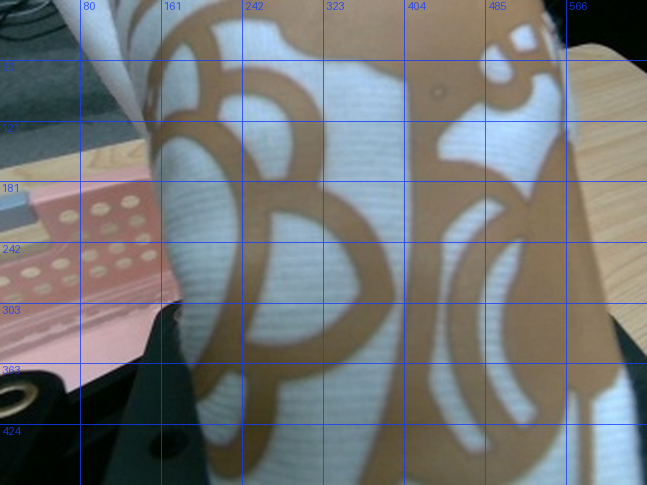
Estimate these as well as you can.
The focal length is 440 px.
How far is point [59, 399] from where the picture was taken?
Point [59, 399] sits about 2.6 in away.

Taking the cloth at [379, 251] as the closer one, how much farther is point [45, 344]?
Close to 8.0 in.

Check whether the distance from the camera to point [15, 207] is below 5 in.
No.

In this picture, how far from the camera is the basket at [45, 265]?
Depth: 9.4 in.

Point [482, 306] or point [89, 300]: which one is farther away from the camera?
Point [89, 300], by depth.

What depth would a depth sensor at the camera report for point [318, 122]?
The depth is 1.9 in.

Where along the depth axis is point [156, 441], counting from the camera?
Looks like 2.2 in.

